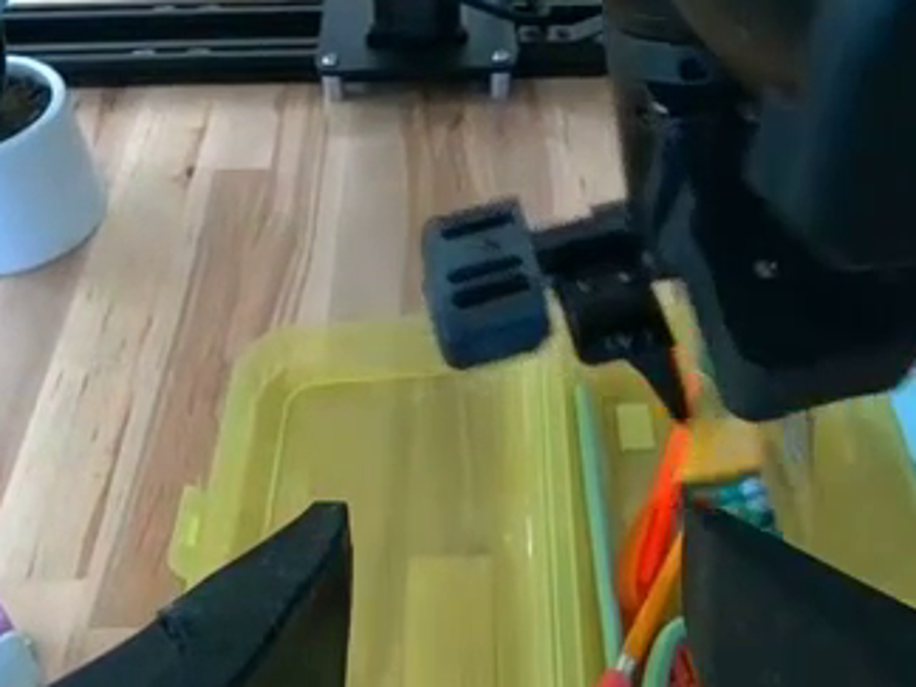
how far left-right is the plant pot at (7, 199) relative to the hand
23.3 centimeters left
